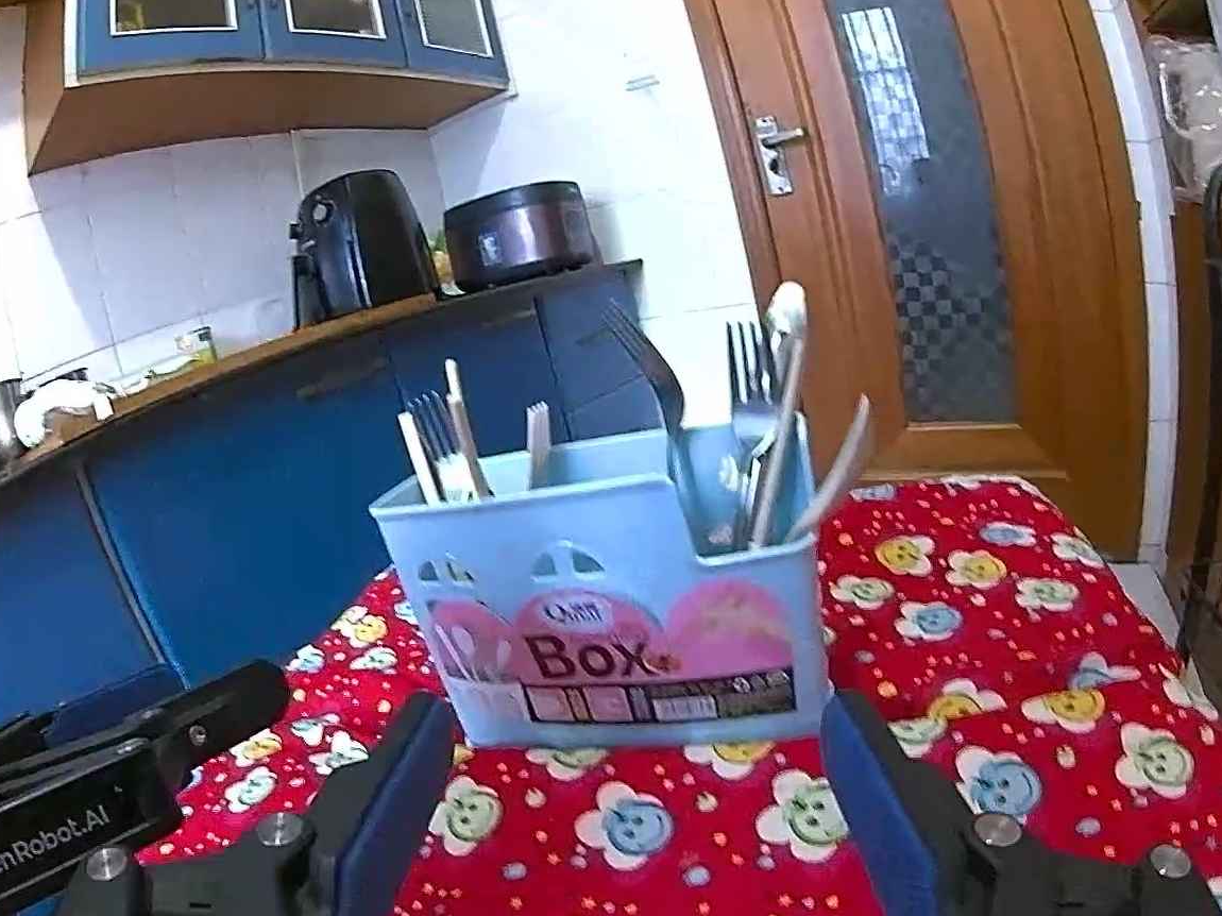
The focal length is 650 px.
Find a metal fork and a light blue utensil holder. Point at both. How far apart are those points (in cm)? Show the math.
Metal fork: pixel (752, 376), depth ≈ 27.1 cm
Light blue utensil holder: pixel (576, 621), depth ≈ 25.9 cm
Difference in the image plane ≈ 12.6 cm
Depth difference = 27.1 − 25.9 = 1.2 cm
Straight-line distance = √(difference in the image plane² + depth difference²) = √(12.6² + 1.2²) = 12.7 cm
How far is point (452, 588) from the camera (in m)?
0.278
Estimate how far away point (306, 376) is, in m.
0.726
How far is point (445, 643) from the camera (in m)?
0.294
